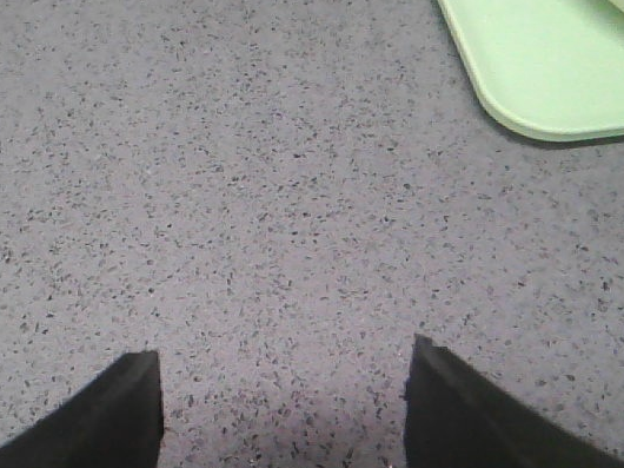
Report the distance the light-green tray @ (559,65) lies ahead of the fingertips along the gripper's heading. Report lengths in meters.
0.216 meters
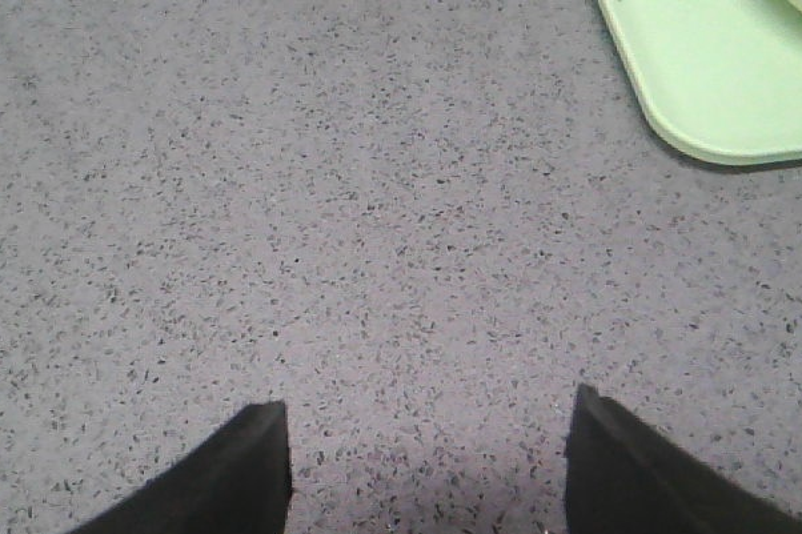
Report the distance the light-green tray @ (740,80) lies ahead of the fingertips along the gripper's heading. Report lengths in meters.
0.216 meters
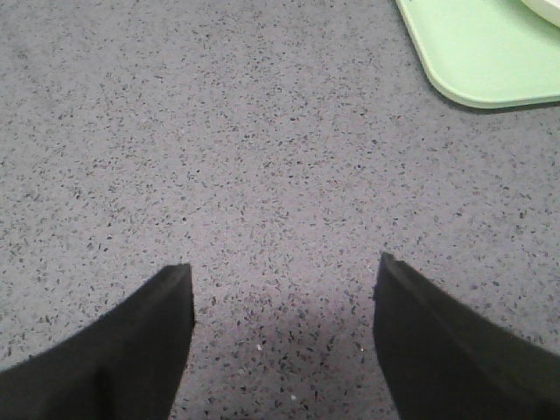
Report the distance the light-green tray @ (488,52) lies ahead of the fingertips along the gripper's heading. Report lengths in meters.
0.216 meters
